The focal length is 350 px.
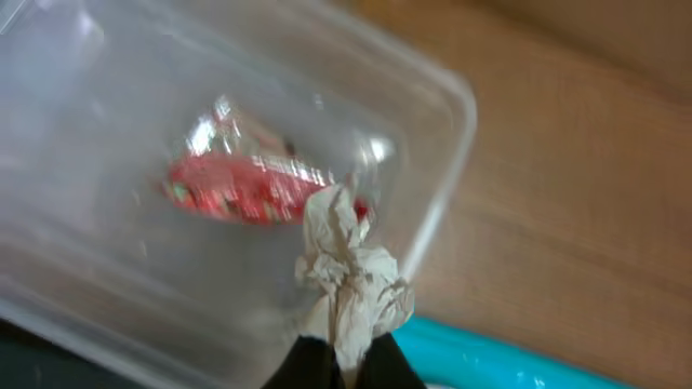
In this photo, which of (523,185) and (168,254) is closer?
(168,254)

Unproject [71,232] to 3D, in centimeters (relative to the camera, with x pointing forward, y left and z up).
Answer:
(23.9, 18.9, -2.6)

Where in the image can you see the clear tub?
[108, 108]

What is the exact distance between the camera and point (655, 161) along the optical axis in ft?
0.97

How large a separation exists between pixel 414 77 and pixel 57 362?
0.32 m

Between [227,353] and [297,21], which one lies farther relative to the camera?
[297,21]

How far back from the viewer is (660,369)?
28.1 centimetres

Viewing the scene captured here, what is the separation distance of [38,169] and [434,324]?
0.30 metres

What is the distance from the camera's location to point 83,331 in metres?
0.23

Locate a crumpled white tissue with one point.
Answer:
[350, 276]

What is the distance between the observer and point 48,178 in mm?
241

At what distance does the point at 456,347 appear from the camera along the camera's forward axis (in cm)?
26.1

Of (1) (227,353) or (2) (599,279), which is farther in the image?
(2) (599,279)

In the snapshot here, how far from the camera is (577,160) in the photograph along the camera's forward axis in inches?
11.36

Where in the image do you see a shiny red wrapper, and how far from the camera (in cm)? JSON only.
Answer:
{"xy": [243, 189], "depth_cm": 23.3}

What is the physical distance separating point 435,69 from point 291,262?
18.8 centimetres

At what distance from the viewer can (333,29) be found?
275 mm

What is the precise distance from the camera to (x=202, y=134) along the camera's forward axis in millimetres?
254

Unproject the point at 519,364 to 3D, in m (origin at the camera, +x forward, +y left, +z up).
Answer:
(0.262, -0.130, -0.128)

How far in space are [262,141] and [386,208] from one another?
10.5 centimetres
